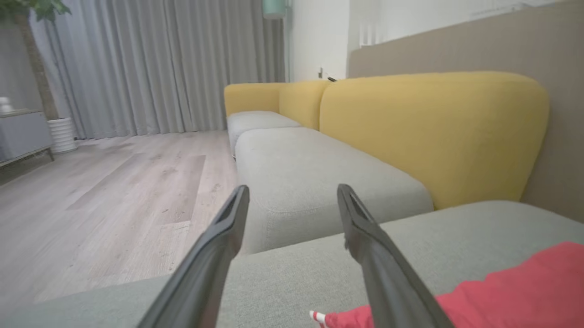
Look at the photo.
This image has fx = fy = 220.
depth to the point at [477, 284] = 27.2 centimeters.
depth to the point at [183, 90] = 304.7 centimeters.
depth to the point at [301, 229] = 57.1 centimeters.
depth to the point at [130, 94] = 287.2 centimeters.
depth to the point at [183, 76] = 299.1 centimeters.
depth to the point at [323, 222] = 58.5 centimeters.
